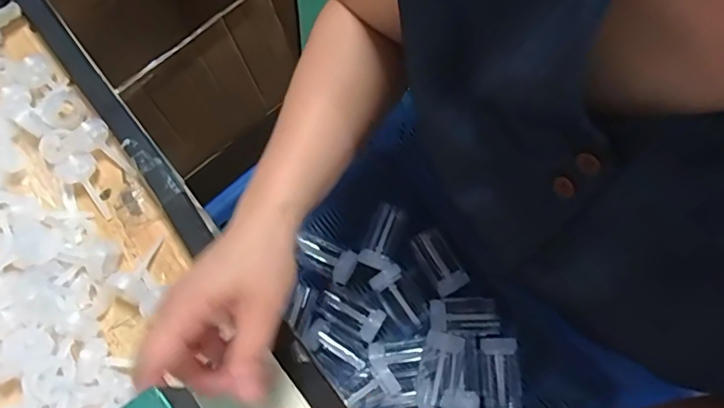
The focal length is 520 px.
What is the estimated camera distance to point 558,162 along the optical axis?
0.862 ft

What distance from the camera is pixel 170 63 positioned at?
59.0 cm

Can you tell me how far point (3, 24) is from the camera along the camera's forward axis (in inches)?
20.21

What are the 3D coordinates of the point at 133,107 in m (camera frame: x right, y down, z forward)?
(-0.266, -0.112, 0.596)

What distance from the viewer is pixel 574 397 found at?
18.94 inches

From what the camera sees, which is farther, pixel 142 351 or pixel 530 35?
pixel 142 351

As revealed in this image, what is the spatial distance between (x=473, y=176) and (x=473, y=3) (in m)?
0.10

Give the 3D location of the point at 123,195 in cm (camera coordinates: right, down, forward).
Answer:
(-21.4, -0.7, 46.1)

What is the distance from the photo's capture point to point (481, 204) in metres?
0.30

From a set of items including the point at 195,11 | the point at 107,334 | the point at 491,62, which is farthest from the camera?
the point at 195,11

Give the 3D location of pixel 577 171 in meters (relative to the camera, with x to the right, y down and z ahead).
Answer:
(0.107, -0.016, 0.258)

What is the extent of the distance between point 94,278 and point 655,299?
403 mm

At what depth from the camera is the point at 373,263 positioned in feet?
1.70

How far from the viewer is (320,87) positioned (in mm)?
369

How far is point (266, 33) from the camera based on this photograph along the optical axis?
0.66 metres

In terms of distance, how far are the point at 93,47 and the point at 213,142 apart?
1.095 feet

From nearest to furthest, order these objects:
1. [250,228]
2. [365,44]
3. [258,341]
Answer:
[258,341] < [250,228] < [365,44]

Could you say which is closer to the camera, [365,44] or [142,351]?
[142,351]

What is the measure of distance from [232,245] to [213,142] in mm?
433

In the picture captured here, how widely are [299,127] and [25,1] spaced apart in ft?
1.21

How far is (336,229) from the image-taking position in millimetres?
522

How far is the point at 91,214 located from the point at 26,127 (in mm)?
108

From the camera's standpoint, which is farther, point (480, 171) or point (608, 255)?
point (480, 171)
